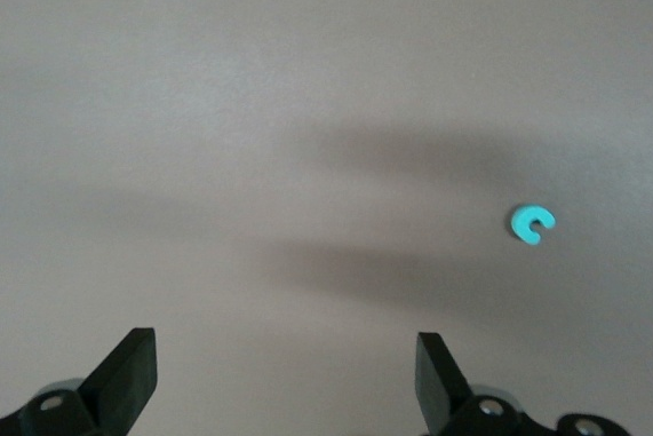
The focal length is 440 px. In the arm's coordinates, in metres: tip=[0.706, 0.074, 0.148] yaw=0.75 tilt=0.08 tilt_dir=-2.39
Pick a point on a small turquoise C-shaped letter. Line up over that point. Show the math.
Small turquoise C-shaped letter: pixel (525, 215)
Spot straight below the gripper: (316, 255)
Gap right in the image ≈ 0.138 m
Gap up in the image ≈ 0.028 m
Image right, in the arm's axes = (cos(yaw), sin(yaw)) = (cos(0.75), sin(0.75)) = (0.732, 0.682)
Image up, in the arm's axes = (-sin(yaw), cos(yaw)) = (-0.682, 0.732)
Move = gap right · image right + gap up · image up = 0.138 · (0.732, 0.682) + 0.028 · (-0.682, 0.732) = (0.082, 0.115) m
New position = tip + move = (0.706, 0.074) + (0.082, 0.115) = (0.788, 0.189) m
Length of the move = √(0.082² + 0.115²) = 0.141 m
Lined up before moving (within 0.02 m)? 0.141 ≥ 0.02, so no
